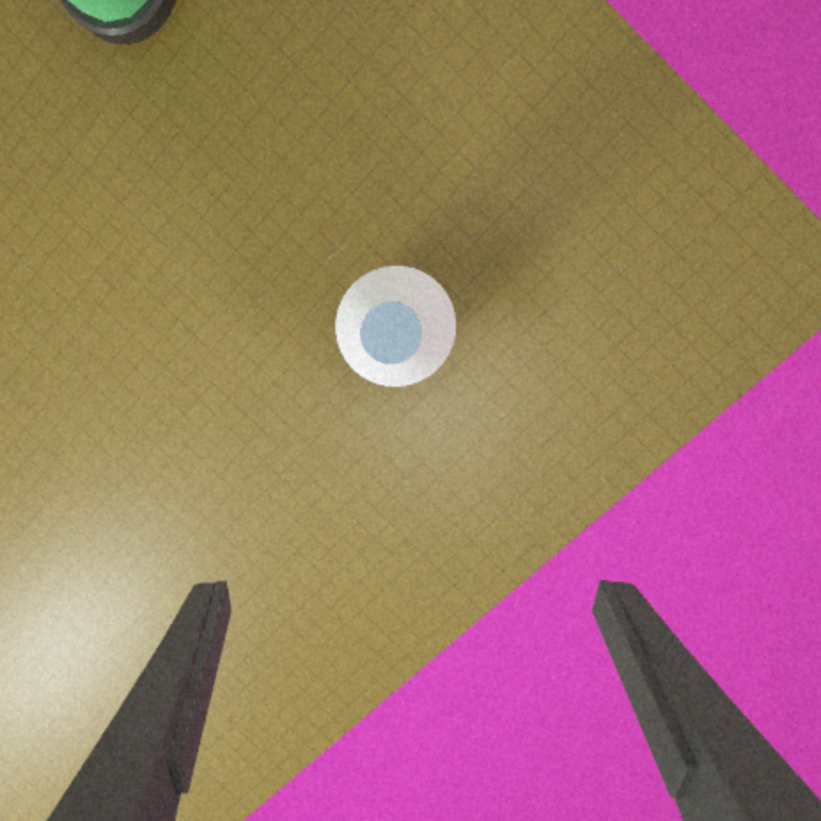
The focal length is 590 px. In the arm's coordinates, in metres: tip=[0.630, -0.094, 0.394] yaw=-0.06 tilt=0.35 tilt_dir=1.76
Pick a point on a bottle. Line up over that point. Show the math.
Bottle: pixel (396, 325)
Going straight down, the gripper lands at: (415, 380)
Error right in the picture ≈ -0.009 m
Error up in the picture ≈ 0.054 m
Picture right, in the arm's axes = (cos(yaw), sin(yaw)) = (cos(-0.06), sin(-0.06)) = (0.998, -0.060)
Picture up, in the arm's axes = (-sin(yaw), cos(yaw)) = (0.060, 0.998)
Move = error right × picture right + error up × picture up = -0.009 × (0.998, -0.060) + 0.054 × (0.060, 0.998) = (-0.006, 0.054) m
Goal = tip + move = (0.630, -0.094) + (-0.006, 0.054) = (0.624, -0.040) m
Length of the move = √((-0.006)² + 0.054²) = 0.054 m
Lined up before the move (within 0.02 m)? 0.054 ≥ 0.02, so no
